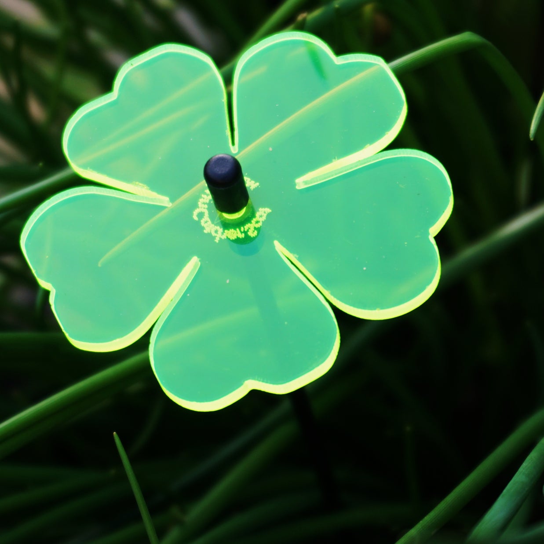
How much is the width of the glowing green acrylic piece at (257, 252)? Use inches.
I'd put it at 3.0 inches.
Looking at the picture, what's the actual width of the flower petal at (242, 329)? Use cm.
About 3.3 centimetres across.
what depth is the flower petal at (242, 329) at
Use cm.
It's 17.6 centimetres away.
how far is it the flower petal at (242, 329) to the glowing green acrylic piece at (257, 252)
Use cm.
Straight line: 1.5 centimetres.
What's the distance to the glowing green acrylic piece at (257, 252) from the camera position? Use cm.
Around 18.0 centimetres.
